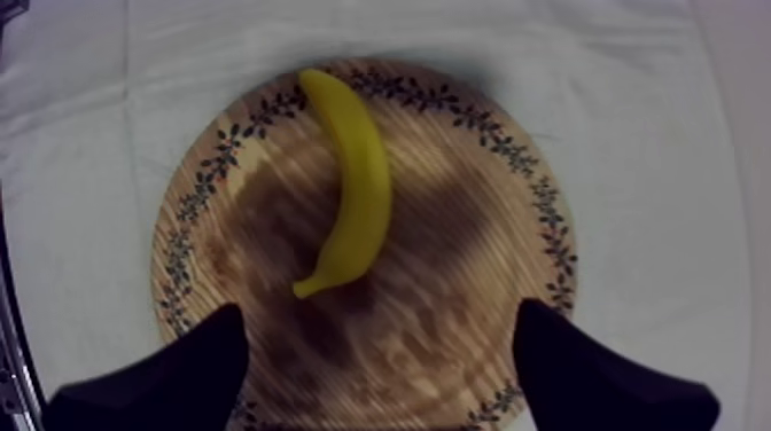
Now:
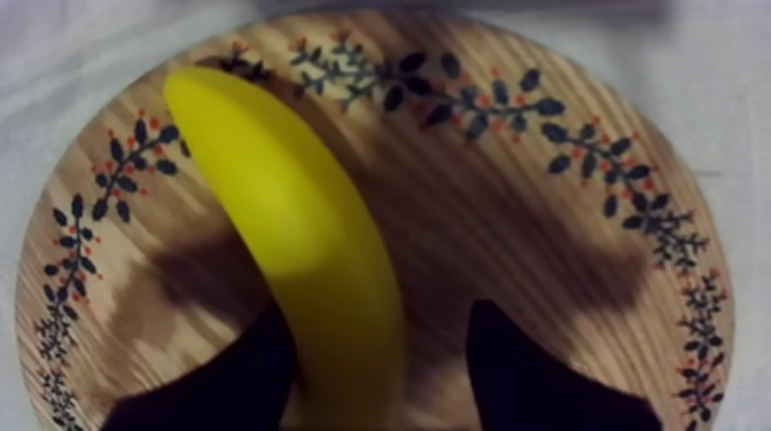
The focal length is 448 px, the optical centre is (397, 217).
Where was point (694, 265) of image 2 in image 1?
[533, 172]
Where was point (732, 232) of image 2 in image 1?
[557, 163]
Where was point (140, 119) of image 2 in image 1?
[279, 92]
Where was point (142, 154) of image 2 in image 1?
[278, 107]
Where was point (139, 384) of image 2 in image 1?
[240, 237]
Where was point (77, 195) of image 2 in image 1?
[236, 124]
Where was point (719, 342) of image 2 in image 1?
[561, 219]
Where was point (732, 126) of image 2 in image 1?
[548, 111]
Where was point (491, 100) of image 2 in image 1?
[428, 96]
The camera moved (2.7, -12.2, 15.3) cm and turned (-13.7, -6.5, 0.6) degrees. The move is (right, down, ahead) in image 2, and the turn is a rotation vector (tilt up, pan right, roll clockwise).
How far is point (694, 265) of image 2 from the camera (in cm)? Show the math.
Match in image 1: (533, 172)
Lens distortion: too large to triangulate
Depth by eye ≈ 13.0 cm
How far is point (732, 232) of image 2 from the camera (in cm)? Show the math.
Match in image 1: (557, 163)
Lens distortion: too large to triangulate
Depth by eye ≈ 13.6 cm
